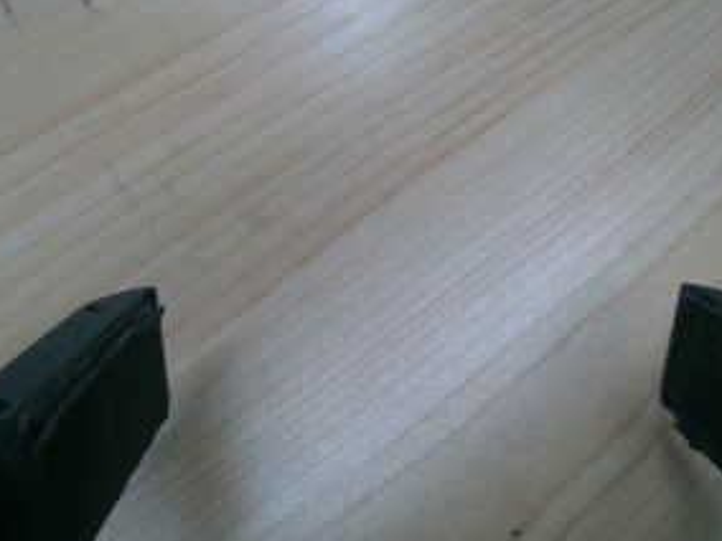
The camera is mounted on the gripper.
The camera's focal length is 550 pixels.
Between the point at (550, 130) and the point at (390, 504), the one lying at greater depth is the point at (550, 130).
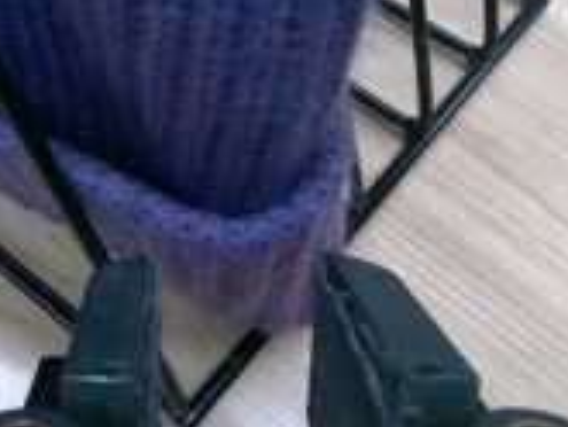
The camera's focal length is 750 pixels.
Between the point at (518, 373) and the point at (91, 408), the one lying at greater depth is the point at (518, 373).
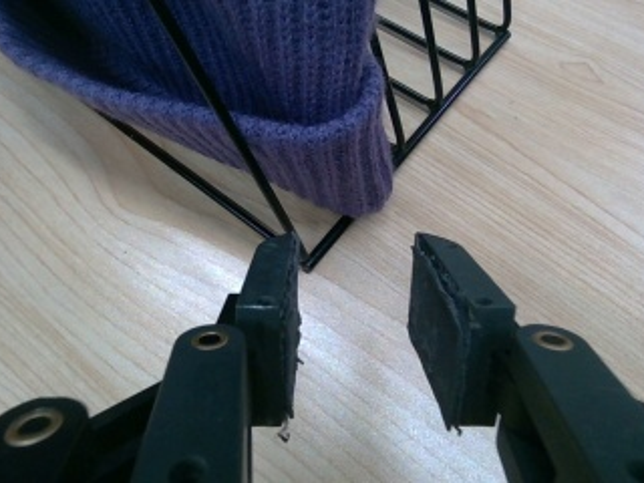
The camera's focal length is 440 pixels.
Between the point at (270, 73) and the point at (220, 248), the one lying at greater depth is the point at (220, 248).
